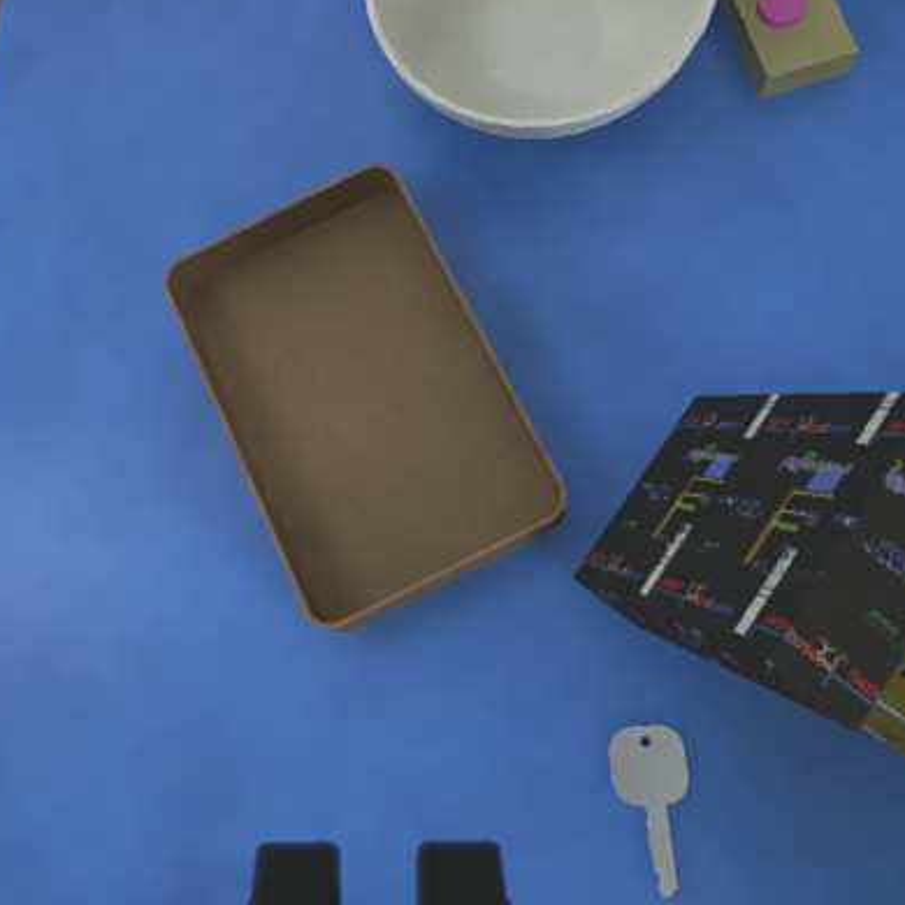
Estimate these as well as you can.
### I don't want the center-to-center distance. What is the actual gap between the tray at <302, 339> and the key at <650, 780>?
7.8 centimeters.

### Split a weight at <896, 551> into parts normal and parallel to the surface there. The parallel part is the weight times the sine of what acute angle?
23°.

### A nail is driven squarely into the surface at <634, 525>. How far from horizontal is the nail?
23°.

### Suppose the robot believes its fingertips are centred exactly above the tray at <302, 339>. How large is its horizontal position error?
14.2 centimeters.

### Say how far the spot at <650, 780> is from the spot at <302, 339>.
22.2 centimeters.

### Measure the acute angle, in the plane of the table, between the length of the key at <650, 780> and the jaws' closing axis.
86°.

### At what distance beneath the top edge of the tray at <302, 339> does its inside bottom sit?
2.6 centimeters.

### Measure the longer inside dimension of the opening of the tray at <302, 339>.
16.4 centimeters.

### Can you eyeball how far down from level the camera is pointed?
78°.

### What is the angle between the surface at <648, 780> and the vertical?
90°.

